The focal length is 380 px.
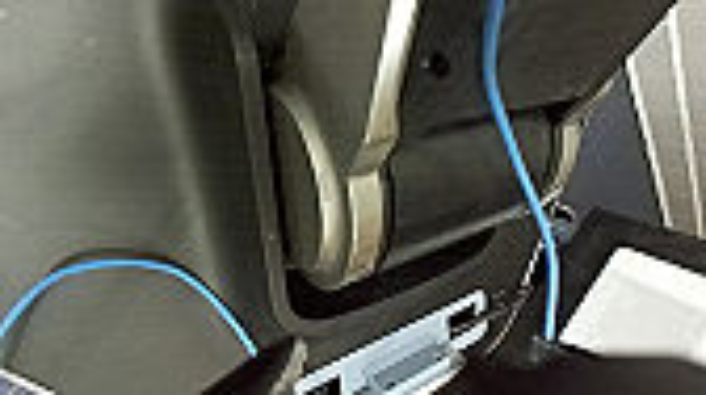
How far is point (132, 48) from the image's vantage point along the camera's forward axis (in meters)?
0.185

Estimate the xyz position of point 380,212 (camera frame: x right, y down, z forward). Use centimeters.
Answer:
(1.4, 0.2, 16.9)

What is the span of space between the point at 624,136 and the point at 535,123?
1.248 metres

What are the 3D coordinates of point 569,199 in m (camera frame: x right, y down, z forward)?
(0.655, -0.025, 1.111)

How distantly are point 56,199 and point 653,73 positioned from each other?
4.484ft

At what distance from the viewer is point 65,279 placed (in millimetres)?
186

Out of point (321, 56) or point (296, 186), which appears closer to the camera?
point (321, 56)

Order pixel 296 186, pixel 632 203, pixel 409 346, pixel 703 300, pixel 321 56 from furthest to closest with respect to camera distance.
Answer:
pixel 632 203, pixel 703 300, pixel 409 346, pixel 296 186, pixel 321 56

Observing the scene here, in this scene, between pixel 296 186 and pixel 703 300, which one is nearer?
pixel 296 186

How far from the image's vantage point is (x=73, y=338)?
0.193m

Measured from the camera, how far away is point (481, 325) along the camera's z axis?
37.4 centimetres

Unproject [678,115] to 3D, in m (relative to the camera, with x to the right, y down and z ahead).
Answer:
(0.993, -0.278, 1.122)

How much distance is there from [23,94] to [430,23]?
0.179 m

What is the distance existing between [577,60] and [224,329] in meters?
0.241

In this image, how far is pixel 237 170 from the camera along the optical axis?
197mm

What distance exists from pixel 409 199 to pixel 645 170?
5.182 feet

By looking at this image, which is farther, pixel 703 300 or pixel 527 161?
pixel 703 300

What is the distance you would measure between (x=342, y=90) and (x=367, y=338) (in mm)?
218

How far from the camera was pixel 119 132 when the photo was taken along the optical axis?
18.9 cm

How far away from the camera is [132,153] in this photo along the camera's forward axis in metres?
0.193

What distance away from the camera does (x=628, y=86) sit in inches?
43.39

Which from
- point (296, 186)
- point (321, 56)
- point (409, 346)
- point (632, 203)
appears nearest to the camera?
point (321, 56)

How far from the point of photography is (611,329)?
0.746m
